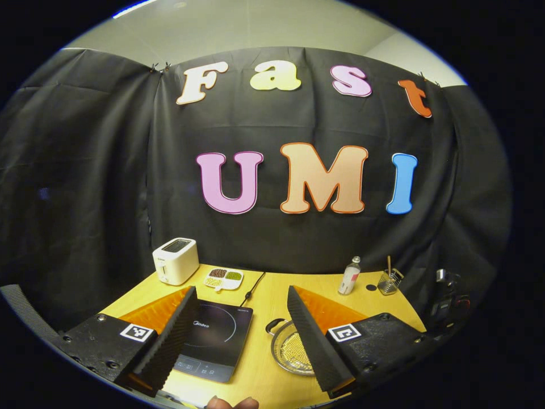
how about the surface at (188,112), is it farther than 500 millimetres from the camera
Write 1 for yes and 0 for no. 1
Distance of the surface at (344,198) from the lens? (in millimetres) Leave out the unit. 666
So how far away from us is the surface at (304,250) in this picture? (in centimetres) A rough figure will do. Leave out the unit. 74
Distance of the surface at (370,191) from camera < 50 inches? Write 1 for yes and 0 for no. 1
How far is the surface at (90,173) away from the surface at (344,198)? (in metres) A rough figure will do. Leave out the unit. 1.03
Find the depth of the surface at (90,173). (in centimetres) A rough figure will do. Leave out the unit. 44
